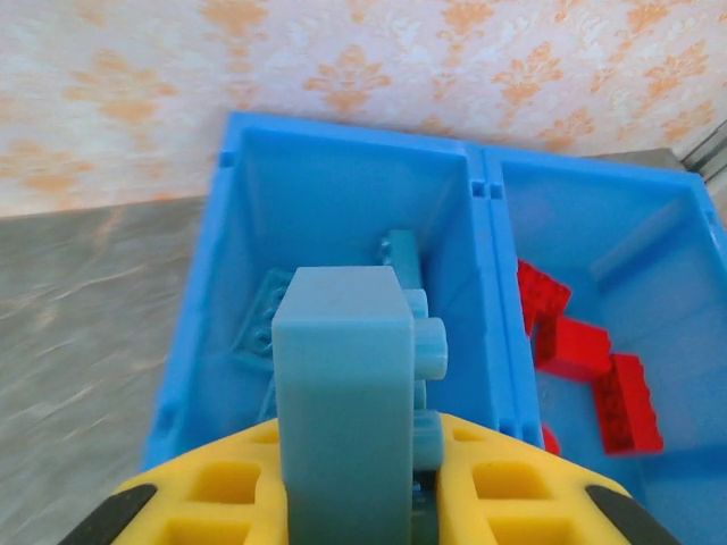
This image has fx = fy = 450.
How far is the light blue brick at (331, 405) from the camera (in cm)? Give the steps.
Physical size ≈ 1.9 cm
Edge pixels: (276, 405), (414, 405)
Size in the image = 414 - 276 = 138 px
Depth = focal length × physical size / size in the image = 450 × 1.9 / 138 = 6.2 cm
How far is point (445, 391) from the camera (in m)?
0.261
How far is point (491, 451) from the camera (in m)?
0.073
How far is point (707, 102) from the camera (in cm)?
42.2
